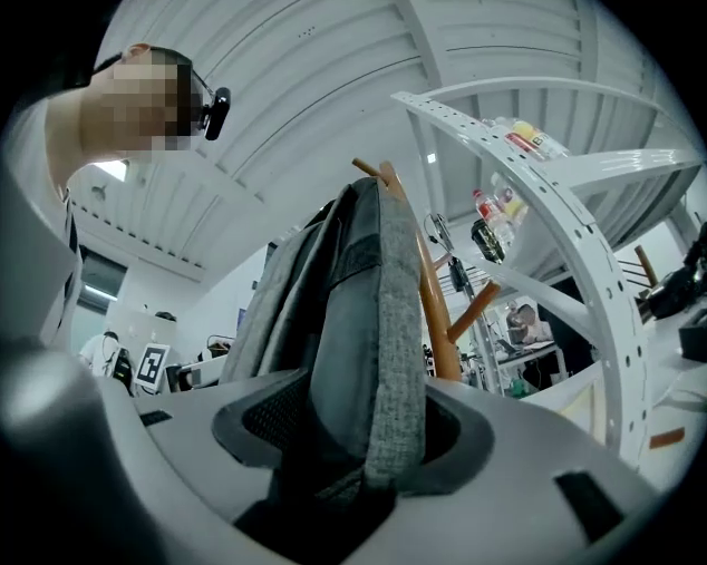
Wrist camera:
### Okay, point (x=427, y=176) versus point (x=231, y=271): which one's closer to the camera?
Point (x=427, y=176)

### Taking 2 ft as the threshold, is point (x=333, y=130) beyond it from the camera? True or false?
True

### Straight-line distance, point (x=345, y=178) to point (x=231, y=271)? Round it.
Around 7 ft

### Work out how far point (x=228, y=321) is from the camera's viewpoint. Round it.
Around 8 ft

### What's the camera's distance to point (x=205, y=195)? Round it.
Around 4 ft

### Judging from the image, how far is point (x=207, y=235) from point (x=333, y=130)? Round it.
Around 6 ft

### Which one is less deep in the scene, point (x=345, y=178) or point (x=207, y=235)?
Point (x=345, y=178)

